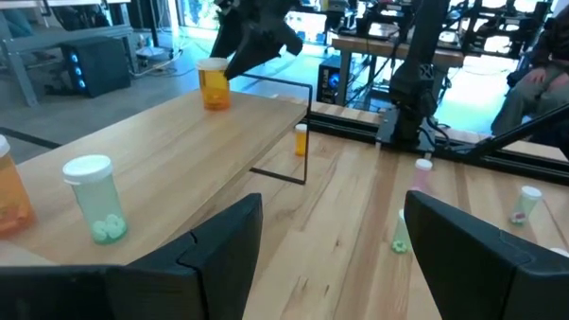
Say which of the small bottle @ (89, 169) and the orange bottle @ (17, 216) is closer to the gripper's fingertips. The small bottle
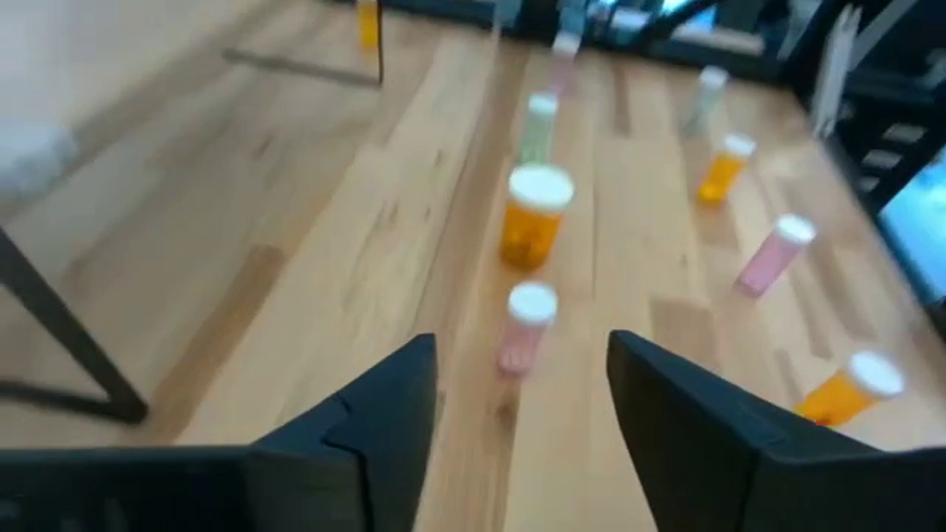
Say which of the small bottle @ (534, 300) and the white cap @ (540, 182) is closer to the gripper's fingertips. The small bottle
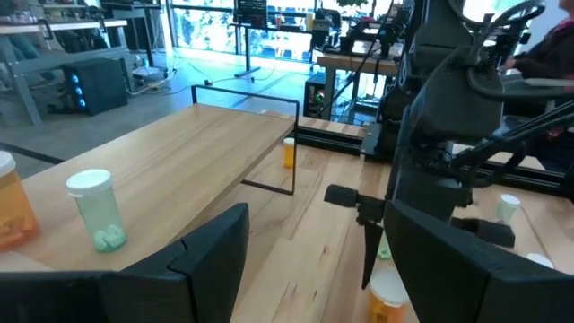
Say which of the orange bottle @ (19, 223) and the small bottle @ (91, 184) is closer to the gripper's fingertips. The small bottle
